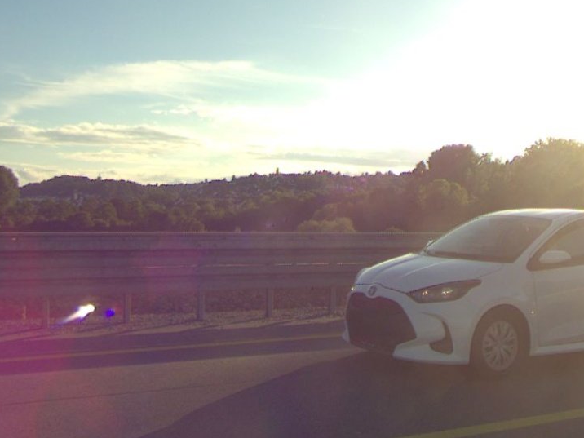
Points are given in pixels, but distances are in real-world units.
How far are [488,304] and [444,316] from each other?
452 mm

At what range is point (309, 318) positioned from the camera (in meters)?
10.2

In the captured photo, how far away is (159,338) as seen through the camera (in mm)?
8547

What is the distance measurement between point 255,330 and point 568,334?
3.39m

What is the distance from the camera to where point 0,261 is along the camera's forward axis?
30.7 ft

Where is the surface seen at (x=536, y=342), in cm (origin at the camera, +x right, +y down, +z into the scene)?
(222, 108, 728)

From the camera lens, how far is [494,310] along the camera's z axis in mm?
7288

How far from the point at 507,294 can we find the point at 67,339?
4.42 meters

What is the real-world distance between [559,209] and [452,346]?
1.92m

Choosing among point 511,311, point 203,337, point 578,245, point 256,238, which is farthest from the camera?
point 256,238

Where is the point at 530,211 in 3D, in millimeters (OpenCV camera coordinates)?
(2646, -81, 8849)

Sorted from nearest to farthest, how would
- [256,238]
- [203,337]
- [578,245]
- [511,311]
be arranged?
[511,311]
[578,245]
[203,337]
[256,238]

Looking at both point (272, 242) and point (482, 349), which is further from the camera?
point (272, 242)

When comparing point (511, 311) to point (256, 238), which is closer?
point (511, 311)

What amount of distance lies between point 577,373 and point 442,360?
1.20m

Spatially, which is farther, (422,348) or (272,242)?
(272,242)

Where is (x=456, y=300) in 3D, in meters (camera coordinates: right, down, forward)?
(1.58, 0.75, 7.70)

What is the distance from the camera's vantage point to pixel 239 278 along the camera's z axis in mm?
10735

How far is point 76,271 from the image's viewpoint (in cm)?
974

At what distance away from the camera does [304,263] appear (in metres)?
11.2

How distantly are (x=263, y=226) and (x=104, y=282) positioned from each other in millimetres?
2249

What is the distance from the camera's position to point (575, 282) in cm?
755

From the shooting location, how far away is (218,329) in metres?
9.13
